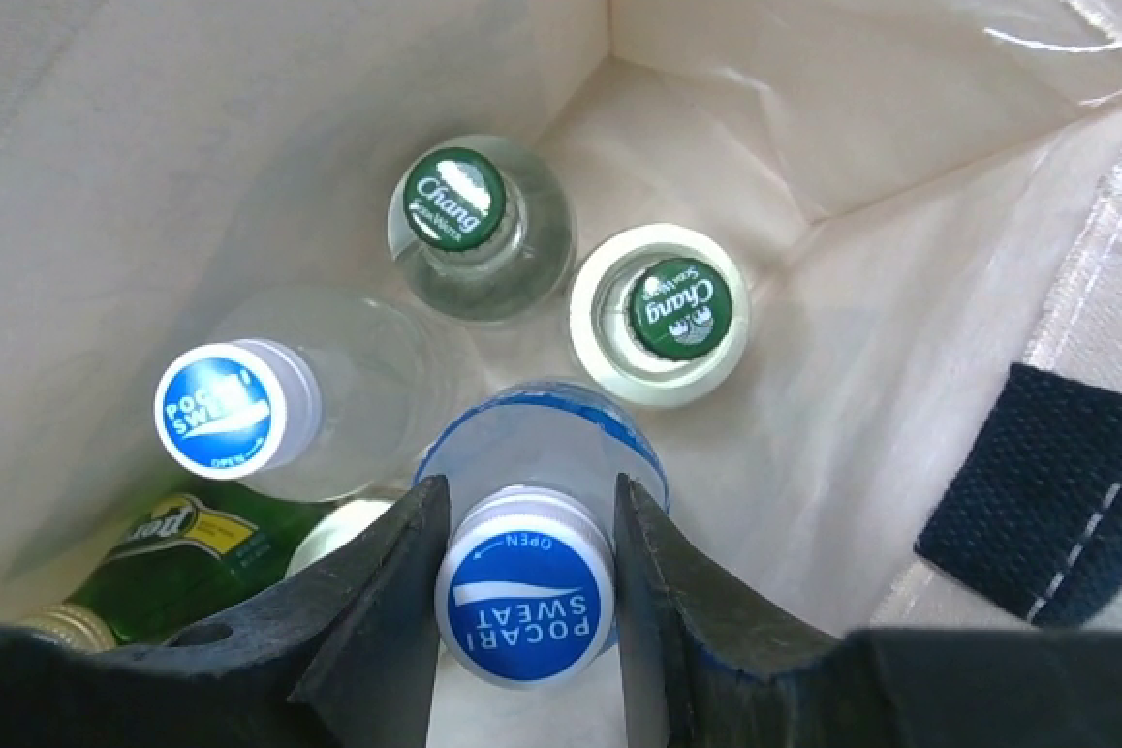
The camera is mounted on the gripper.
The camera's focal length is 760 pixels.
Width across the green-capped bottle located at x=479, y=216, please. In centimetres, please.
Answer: 5.7 cm
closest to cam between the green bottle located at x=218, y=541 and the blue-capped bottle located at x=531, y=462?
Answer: the blue-capped bottle
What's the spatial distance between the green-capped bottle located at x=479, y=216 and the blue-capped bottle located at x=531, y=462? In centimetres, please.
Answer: 7.9 cm
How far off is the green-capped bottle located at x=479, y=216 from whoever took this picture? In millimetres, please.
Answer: 198 mm
